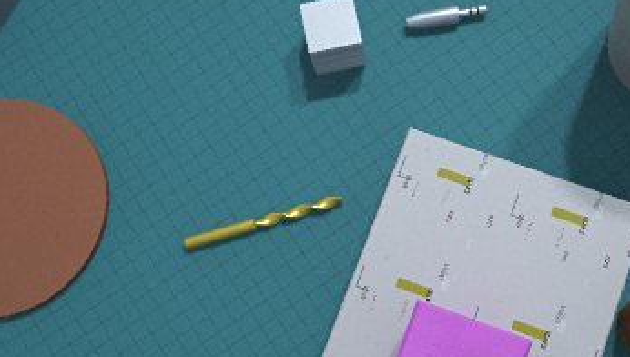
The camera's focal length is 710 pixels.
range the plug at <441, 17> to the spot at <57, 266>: 8 inches
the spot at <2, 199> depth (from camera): 14 inches
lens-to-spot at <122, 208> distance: 13 inches
